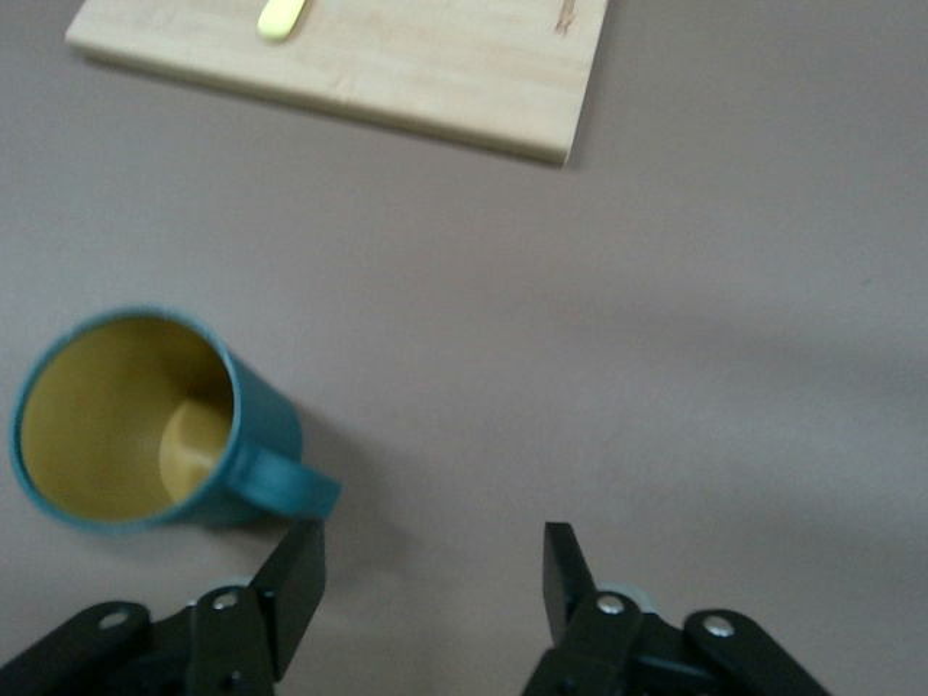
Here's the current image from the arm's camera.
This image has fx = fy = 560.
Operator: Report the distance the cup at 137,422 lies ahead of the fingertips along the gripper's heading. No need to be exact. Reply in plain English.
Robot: Close to 10 centimeters.
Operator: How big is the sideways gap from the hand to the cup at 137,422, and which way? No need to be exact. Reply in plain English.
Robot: Probably 15 centimeters to the left.
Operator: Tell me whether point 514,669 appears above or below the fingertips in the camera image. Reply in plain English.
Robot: In the camera image, point 514,669 is below the fingertips.
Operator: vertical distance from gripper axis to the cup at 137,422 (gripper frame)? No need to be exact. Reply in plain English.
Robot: You need 2 centimeters up.
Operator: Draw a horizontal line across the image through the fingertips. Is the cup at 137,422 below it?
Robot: No.
